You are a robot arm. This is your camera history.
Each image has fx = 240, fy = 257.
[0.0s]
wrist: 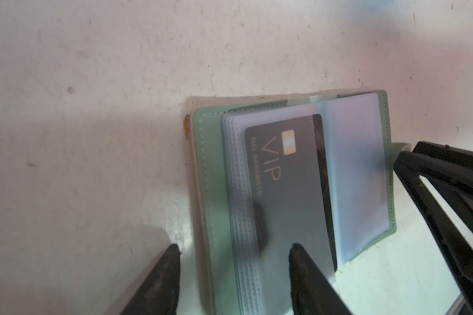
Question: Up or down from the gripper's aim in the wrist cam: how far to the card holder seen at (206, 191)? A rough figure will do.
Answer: up by 2 centimetres

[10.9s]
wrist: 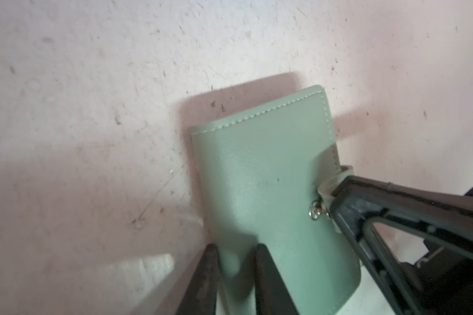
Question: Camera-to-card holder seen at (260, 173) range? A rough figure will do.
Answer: approximately 9 centimetres

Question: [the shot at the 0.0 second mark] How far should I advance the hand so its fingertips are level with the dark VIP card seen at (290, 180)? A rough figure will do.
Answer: approximately 3 centimetres

